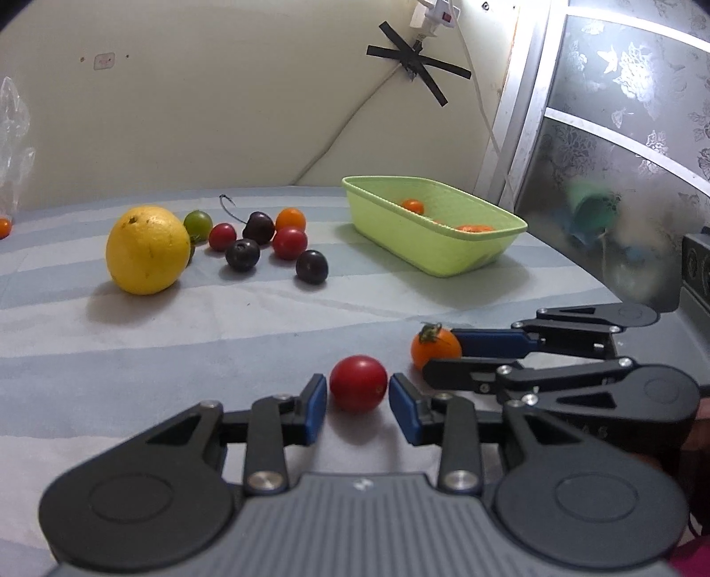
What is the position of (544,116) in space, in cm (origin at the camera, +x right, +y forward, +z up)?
(38.8, 54.7, 40.0)

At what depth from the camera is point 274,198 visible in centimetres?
43.2

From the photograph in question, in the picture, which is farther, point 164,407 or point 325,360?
point 325,360

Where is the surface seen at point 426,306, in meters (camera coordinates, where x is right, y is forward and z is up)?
(0.050, 0.260, -0.001)

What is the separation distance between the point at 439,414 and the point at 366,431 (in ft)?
0.211

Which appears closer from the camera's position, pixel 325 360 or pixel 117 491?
pixel 117 491

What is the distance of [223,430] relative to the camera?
3.28 inches

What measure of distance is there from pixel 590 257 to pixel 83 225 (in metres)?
0.827

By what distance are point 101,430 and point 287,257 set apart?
19.9 centimetres

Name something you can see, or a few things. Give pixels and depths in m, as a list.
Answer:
- striped cloth (221, 320): 0.201 m
- red cherry tomato (358, 389): 0.139 m

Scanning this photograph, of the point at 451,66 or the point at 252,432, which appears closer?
the point at 252,432

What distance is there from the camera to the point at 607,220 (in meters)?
0.492

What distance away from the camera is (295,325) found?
212mm

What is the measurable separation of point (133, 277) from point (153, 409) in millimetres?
97

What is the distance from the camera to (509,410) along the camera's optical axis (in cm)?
8.7

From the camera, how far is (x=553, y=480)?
0.053 m

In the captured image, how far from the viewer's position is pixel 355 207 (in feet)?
1.104

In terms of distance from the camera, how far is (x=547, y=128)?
55.2 cm
